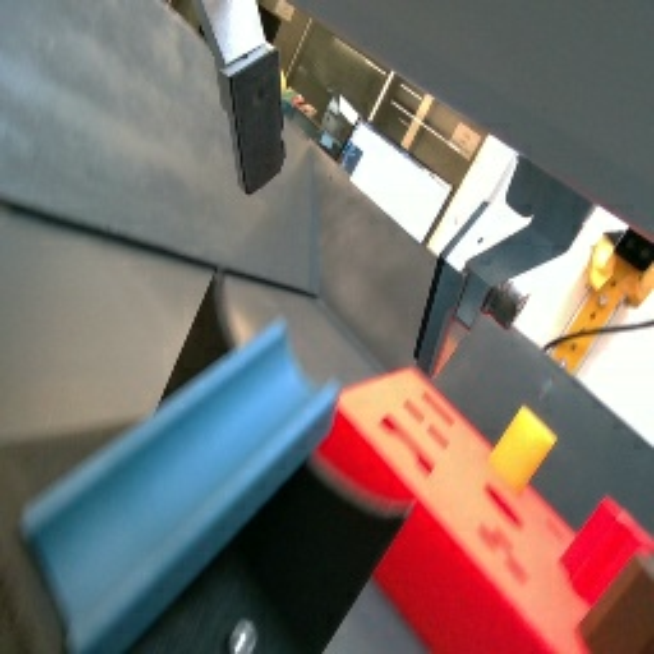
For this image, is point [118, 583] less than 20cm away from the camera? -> yes
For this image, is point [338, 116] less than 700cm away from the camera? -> yes
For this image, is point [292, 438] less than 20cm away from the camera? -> yes
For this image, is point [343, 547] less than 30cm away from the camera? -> yes
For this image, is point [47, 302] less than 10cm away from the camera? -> no
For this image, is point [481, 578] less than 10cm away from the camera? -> no
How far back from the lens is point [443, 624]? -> 22.2cm from the camera.
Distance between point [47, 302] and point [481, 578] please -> 27.1cm or so.
